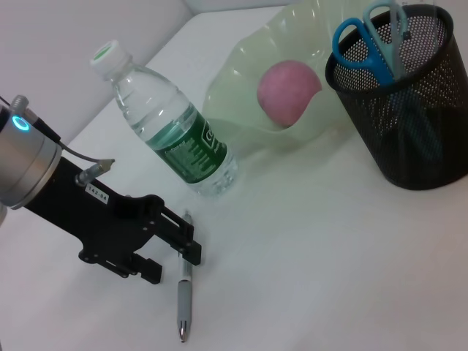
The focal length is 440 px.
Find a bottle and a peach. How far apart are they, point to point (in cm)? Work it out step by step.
Bottle: at (167, 126), depth ≈ 40.7 cm
Peach: at (287, 92), depth ≈ 42.8 cm
Offset in the image plane ≈ 11.8 cm
Depth offset = 42.8 - 40.7 = 2.1 cm
Distance = √(offset in the image plane² + depth offset²) = √(11.8² + 2.1²) = 12.0 cm
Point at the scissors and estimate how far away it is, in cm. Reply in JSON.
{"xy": [363, 45], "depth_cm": 32.1}
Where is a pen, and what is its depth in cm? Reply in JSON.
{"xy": [183, 293], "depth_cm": 38.8}
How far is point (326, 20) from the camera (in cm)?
49.7
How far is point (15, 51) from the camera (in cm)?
75.6
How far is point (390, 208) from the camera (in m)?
0.334
